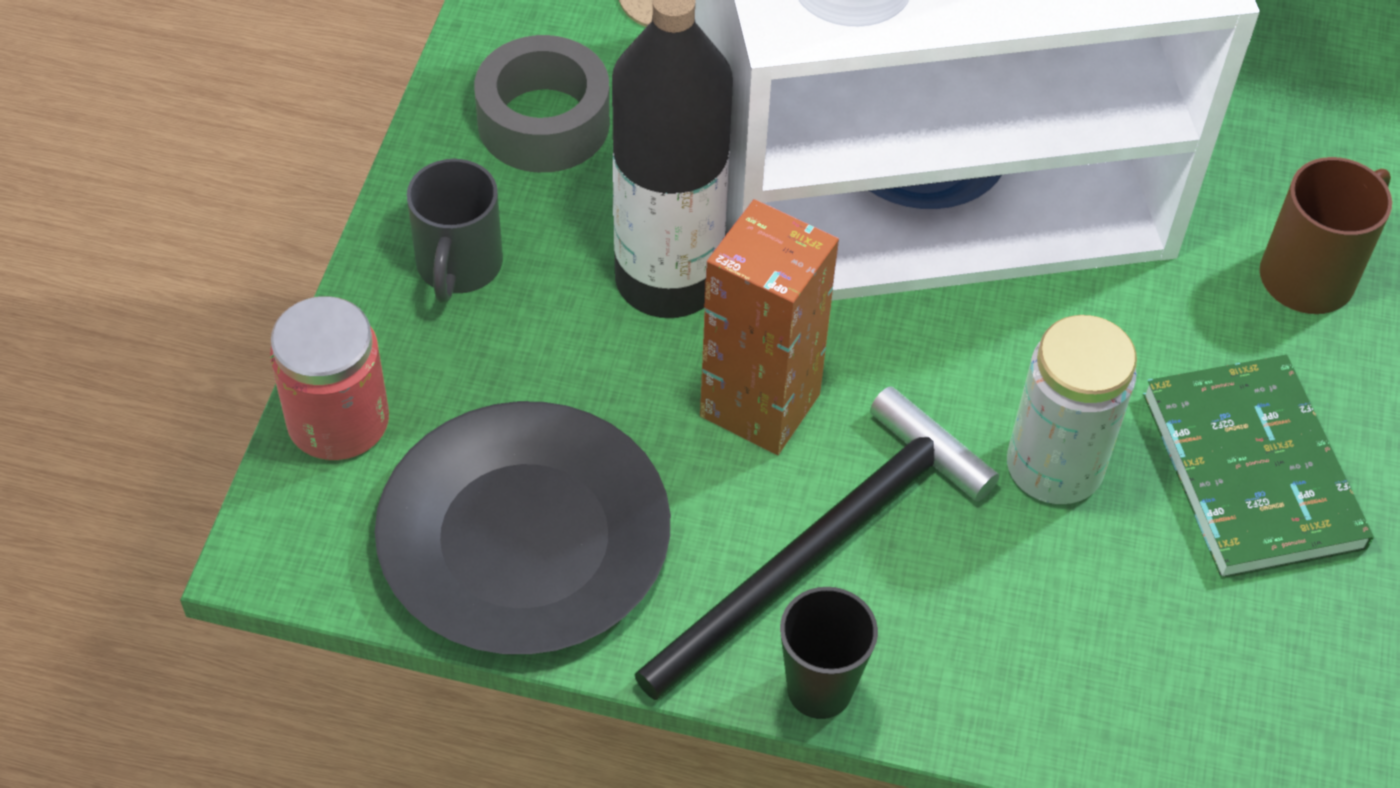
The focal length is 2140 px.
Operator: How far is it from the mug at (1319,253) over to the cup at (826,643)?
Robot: About 0.51 m.
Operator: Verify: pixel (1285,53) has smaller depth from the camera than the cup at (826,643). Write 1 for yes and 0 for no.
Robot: 0
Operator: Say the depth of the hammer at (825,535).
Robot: That's 1.58 m.
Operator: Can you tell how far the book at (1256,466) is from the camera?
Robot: The book at (1256,466) sits about 1.63 m away.
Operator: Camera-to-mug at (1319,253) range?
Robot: Roughly 1.68 m from the viewpoint.
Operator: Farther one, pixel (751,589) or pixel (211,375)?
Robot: The more distant is pixel (211,375).
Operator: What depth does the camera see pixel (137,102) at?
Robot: Maybe 2.92 m.
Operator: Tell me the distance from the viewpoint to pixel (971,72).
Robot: The depth is 1.67 m.
